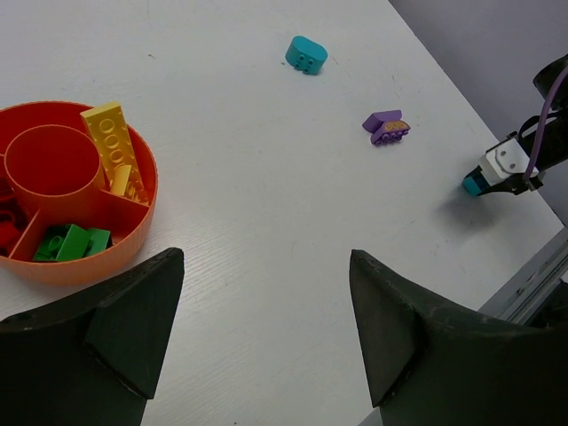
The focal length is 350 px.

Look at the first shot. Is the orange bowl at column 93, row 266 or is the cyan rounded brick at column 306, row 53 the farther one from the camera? the cyan rounded brick
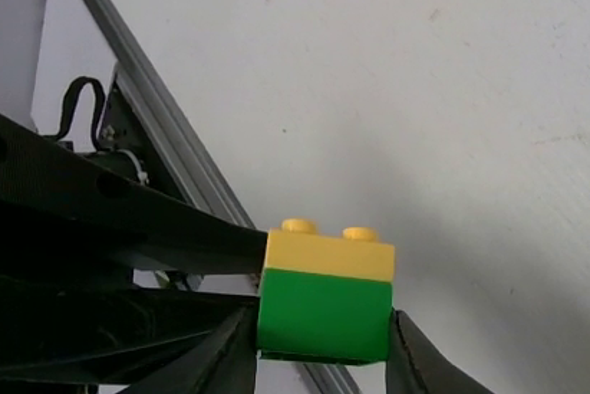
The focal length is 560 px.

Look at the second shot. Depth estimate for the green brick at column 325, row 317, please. 133 millimetres
